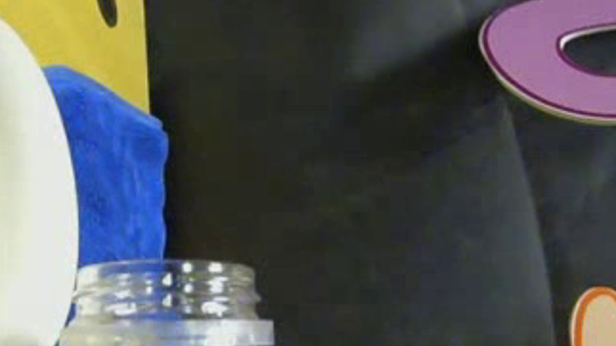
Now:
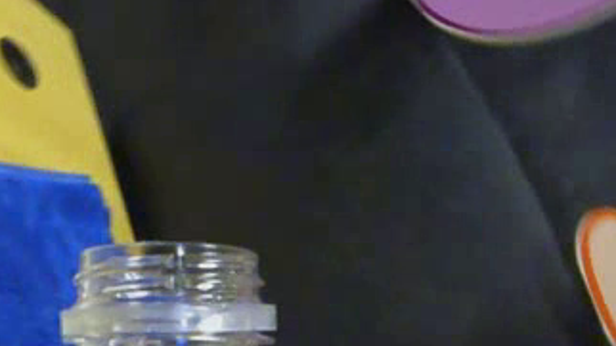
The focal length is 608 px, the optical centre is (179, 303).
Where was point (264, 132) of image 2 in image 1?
[312, 134]
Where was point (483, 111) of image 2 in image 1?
[519, 171]
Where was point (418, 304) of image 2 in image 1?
[413, 328]
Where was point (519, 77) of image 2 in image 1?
[560, 150]
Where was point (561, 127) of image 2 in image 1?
[584, 204]
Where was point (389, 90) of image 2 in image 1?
[441, 128]
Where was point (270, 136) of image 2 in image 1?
[317, 139]
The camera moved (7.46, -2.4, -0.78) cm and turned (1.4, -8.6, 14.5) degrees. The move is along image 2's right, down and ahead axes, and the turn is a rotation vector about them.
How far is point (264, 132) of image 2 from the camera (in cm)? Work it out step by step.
In image 1: (312, 134)
Lens distortion: too large to triangulate
Depth ≈ 50.8 cm
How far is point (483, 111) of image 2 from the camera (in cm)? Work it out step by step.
In image 1: (519, 171)
Lens distortion: too large to triangulate
Depth ≈ 42.6 cm
